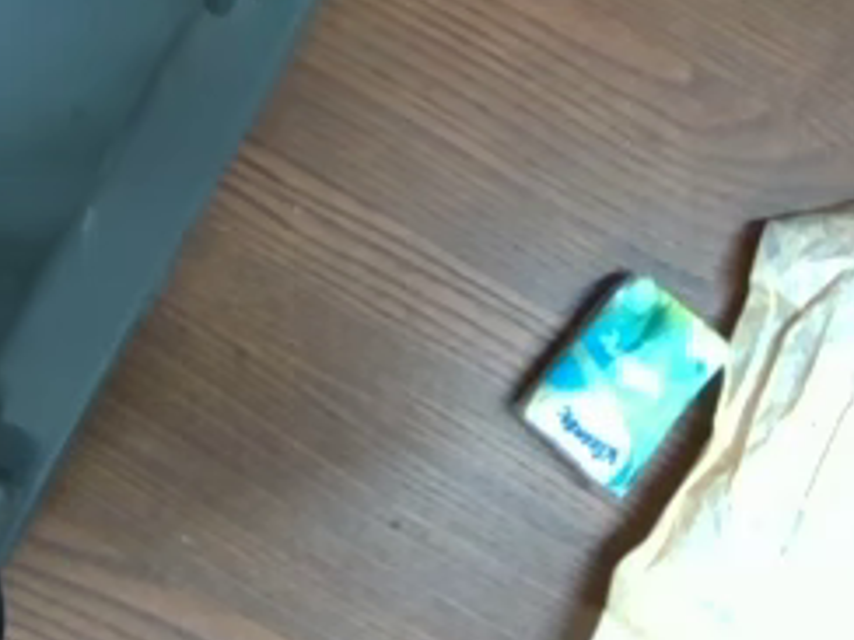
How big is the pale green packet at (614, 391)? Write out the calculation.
Physical size ≈ 7.3 cm
Edges: (566, 455), (681, 305)
Size in the image = √((681 − 566)² + (455 − 305)²) = 189 px
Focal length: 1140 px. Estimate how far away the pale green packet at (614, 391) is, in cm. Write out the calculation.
Distance = focal length × physical size ÷ size in the image = 1140 × 7.3 ÷ 189 = 44.0 cm
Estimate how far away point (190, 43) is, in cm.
19.0
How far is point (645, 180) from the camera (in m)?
0.481
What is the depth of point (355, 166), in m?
0.464
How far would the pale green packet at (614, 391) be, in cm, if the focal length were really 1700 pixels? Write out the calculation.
Distance = focal length × physical size ÷ size in the image = 1700 × 7.3 ÷ 189 = 65.7 cm
